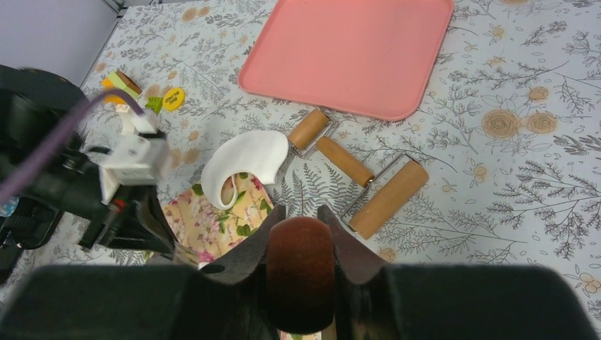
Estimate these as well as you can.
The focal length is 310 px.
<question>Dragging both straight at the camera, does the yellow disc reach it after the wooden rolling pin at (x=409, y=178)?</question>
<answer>Yes</answer>
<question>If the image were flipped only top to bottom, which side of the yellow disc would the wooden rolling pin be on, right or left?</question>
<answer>Right</answer>
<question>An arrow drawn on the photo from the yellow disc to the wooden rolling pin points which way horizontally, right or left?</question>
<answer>Right</answer>
